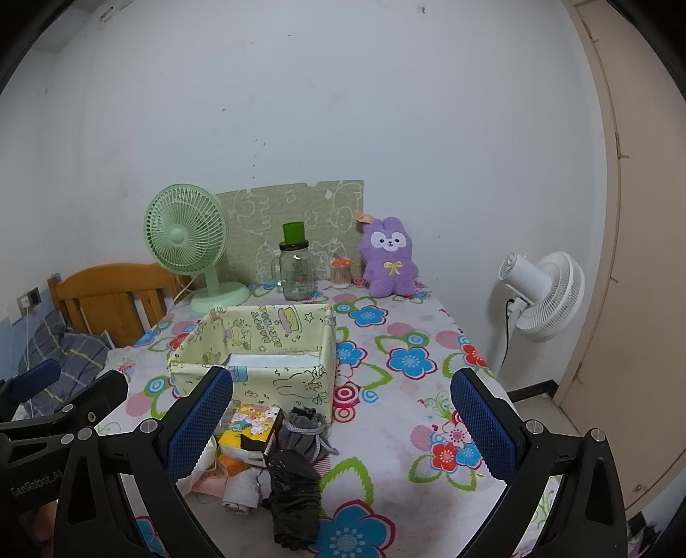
How far would I have to move to get from point (382, 89) to point (310, 322) in a straight line? In centimetres, please. Digits only.

65.6

How far would I have to move to get from point (281, 460) to point (543, 151) in a straight line? In centimetres, please. Digits only.

108.4

How far would I have to move to get from point (332, 482) to point (443, 459) in a straight line? In centimetres, please. Digits only.

12.3

Which one is closer up, point (281, 460) or point (543, 151)?

point (281, 460)

When you look at this photo, can you tell me which of the two, point (443, 459) or point (310, 322), is positioned farther away from the camera that took it?

point (310, 322)

Camera-to-point (332, 482) range? In centimetres, please. Digits only.

22.4

